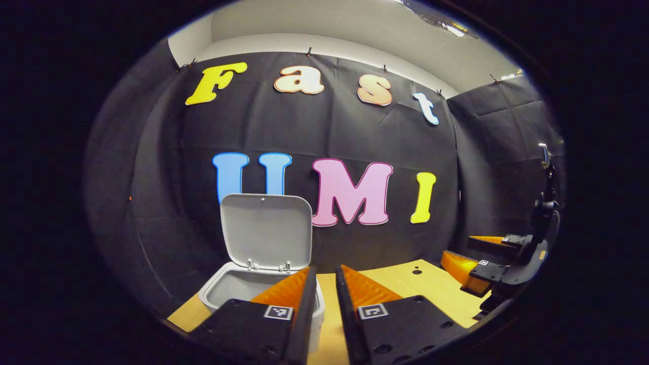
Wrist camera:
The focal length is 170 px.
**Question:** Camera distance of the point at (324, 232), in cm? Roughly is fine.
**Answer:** 65 centimetres

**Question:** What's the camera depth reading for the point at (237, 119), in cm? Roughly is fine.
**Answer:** 53 centimetres

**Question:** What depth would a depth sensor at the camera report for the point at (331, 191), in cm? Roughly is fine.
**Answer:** 63 centimetres

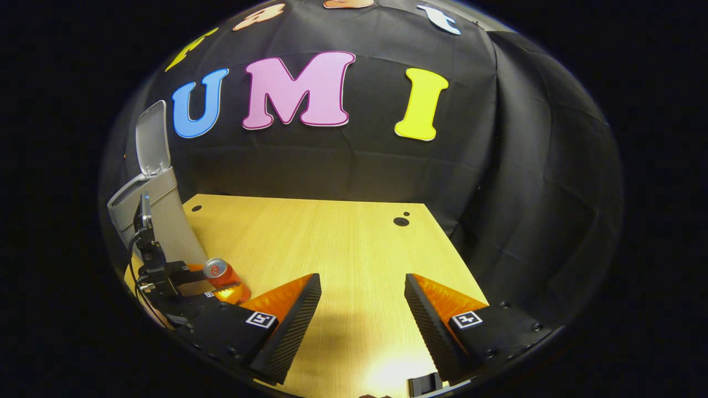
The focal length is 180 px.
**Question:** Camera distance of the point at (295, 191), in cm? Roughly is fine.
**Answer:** 67 centimetres

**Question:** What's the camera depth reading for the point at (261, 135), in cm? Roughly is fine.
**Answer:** 51 centimetres

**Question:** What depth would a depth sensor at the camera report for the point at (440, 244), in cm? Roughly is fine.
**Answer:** 51 centimetres

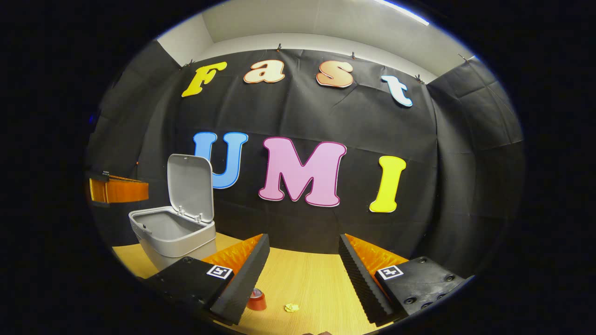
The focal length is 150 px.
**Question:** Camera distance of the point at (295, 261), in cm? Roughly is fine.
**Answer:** 56 centimetres

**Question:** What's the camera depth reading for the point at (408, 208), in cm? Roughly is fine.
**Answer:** 64 centimetres

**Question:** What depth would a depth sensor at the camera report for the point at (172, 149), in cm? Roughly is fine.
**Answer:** 59 centimetres

